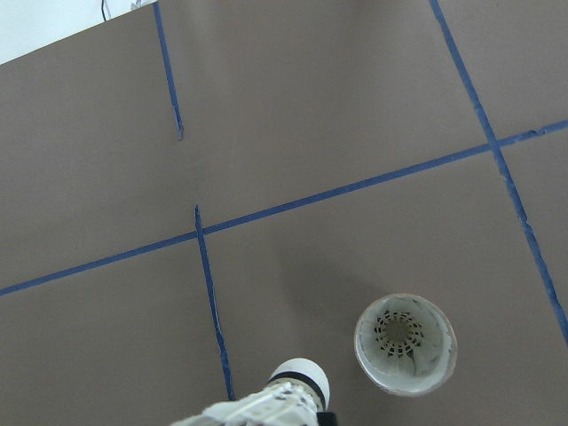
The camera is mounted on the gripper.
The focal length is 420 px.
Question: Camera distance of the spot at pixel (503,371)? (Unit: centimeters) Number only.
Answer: 46.1

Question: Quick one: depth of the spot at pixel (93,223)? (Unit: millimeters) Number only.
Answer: 622

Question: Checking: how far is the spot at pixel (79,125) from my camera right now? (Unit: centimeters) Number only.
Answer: 66.4

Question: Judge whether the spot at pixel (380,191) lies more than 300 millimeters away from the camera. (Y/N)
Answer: Y

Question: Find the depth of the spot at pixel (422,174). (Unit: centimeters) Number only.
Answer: 52.5

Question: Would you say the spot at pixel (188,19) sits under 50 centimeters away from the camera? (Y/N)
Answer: N

